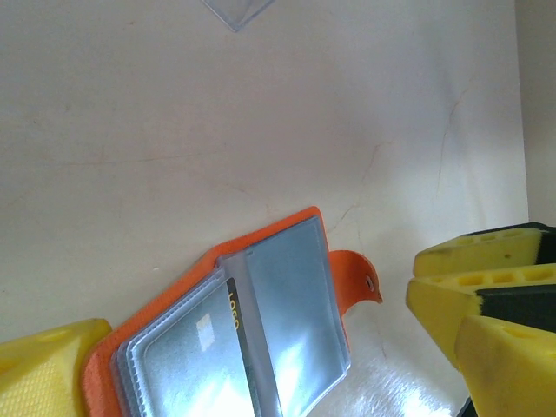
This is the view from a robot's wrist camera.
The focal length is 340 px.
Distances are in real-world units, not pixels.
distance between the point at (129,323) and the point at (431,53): 317 millimetres
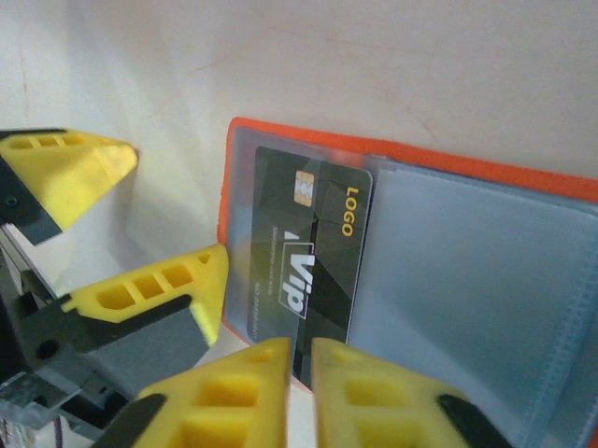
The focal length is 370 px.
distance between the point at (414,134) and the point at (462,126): 13 millimetres
